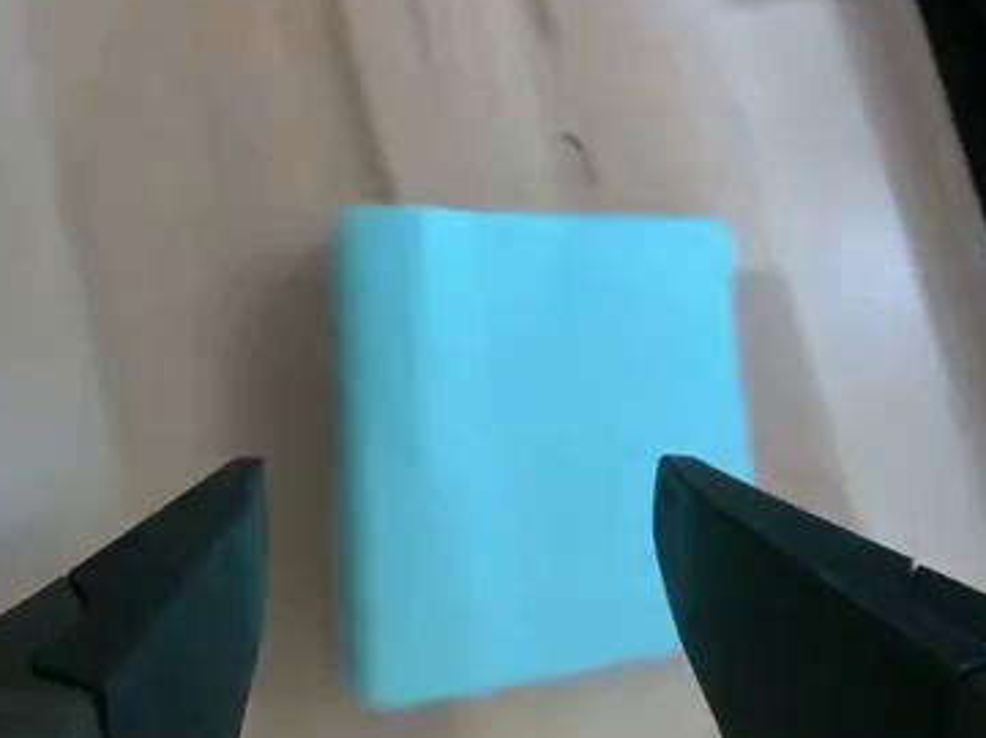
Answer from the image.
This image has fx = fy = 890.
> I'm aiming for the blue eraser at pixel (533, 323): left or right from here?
It's right for the blue eraser at pixel (533, 323).
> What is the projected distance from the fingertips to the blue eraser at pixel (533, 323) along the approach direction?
Estimated 0.038 m.
